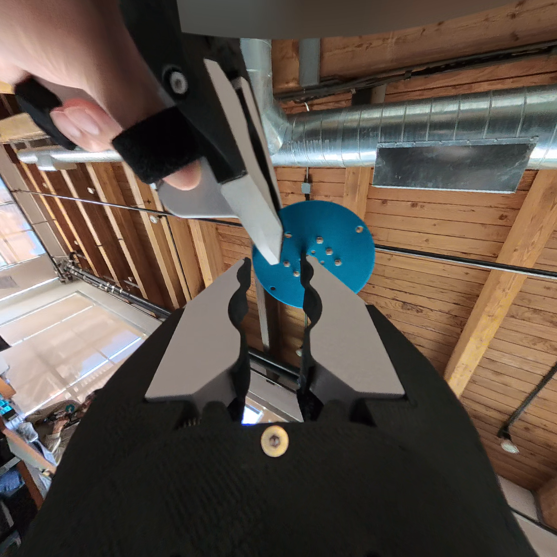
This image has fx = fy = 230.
Operator: please estimate depth for pixel <458, 388>
[feet] No need to be exact. Just the number.
Robot: 7
Operator: quick q: pixel <430, 413> under 0.4 ft from the cam? Write 1 for yes and 0 for no.
Robot: 1
Operator: Which is farther from the spot the photo was taken from, pixel <372, 291> or pixel <84, 164>?
Robot: pixel <84, 164>
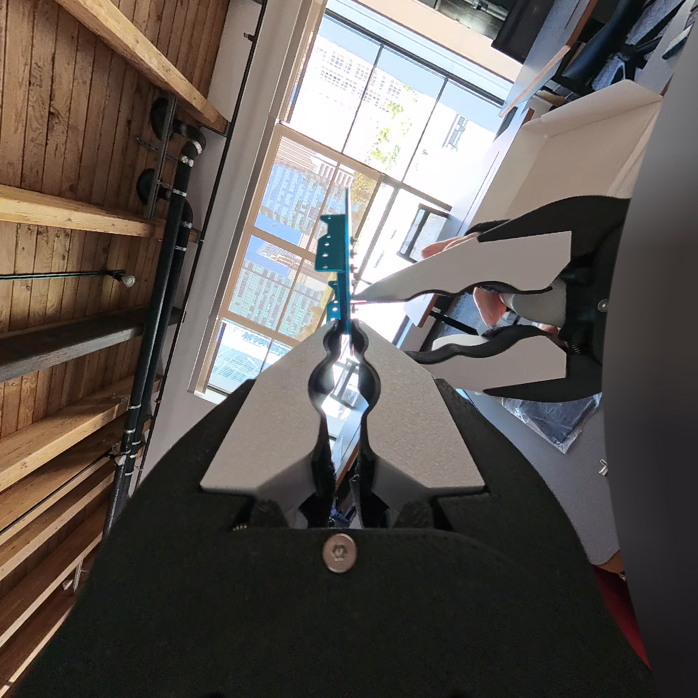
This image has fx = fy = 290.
Operator: please estimate depth for pixel <512, 163>
[feet] No need to be exact. Just the number.
Robot: 3
Operator: quick q: pixel <16, 240> under 2.7 ft from the cam? Write 1 for yes and 0 for no.
Robot: 0
Operator: Which is farther from the spot the photo was taken from, pixel <445, 59> or pixel <112, 638>?
Robot: pixel <445, 59>
